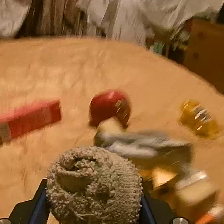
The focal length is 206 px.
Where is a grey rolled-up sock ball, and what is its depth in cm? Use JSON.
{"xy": [94, 192], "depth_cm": 9.7}
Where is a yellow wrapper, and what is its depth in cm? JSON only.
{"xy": [199, 118], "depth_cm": 39.3}
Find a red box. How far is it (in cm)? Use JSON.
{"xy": [24, 122], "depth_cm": 34.8}
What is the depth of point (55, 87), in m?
0.57
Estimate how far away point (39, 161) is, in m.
0.31
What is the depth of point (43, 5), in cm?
203.9
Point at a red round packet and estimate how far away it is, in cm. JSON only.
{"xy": [111, 108], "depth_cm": 36.1}
